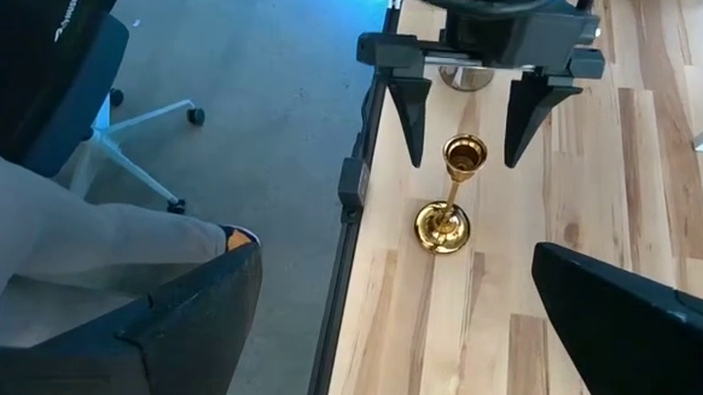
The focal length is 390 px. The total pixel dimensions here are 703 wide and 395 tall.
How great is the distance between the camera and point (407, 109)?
28.8 cm

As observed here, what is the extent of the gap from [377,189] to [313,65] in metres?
1.311

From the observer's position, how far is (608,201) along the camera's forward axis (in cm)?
46.3

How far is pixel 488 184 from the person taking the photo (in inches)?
19.23

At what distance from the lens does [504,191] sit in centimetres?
48.3

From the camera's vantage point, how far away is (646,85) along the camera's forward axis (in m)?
0.515

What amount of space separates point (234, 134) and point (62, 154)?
0.620 meters

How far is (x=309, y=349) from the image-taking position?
1.268 m

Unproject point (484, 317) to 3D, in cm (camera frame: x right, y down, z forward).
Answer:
(14.9, 13.3, 43.1)

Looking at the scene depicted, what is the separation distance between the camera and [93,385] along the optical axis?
0.167 ft

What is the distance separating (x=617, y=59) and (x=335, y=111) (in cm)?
114.1

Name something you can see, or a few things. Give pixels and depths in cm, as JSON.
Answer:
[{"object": "office chair", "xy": [47, 69], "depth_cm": 98.9}]

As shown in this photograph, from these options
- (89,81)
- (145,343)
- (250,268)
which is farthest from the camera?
(89,81)

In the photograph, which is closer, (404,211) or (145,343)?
(145,343)

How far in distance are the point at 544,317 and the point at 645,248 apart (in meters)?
0.149

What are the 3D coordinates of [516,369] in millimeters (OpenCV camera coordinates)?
(176, 182, 409)

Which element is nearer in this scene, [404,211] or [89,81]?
[404,211]

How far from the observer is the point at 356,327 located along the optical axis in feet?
1.456
